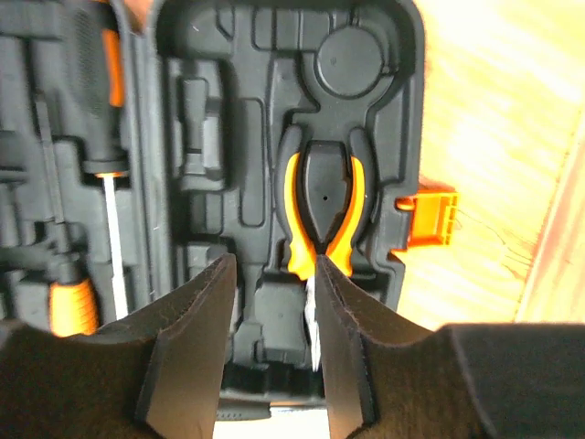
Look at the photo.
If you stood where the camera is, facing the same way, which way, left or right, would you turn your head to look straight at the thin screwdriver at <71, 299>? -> Left.
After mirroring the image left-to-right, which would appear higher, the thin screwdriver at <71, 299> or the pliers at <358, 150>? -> The pliers.
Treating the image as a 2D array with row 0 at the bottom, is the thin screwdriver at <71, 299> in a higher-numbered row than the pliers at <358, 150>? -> No.
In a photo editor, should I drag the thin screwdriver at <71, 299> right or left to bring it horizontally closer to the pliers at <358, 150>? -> Right.
